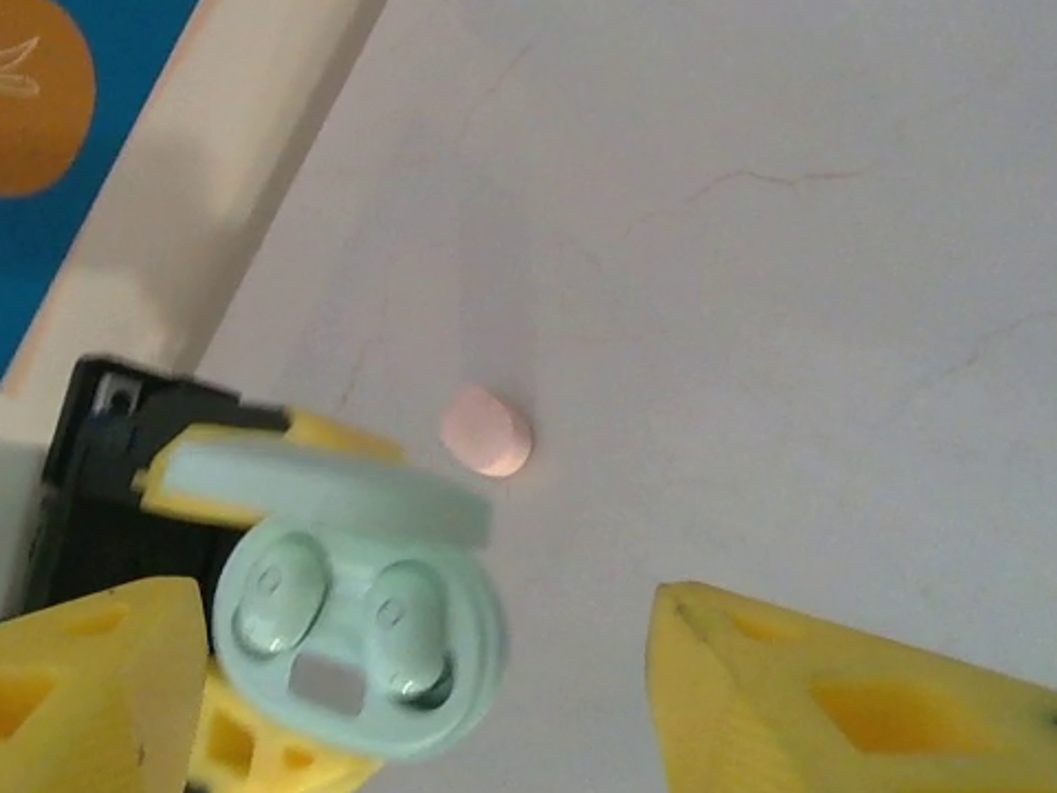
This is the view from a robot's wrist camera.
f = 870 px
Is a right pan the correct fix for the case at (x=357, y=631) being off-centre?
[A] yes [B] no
B
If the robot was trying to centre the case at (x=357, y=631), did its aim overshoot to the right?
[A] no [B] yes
B
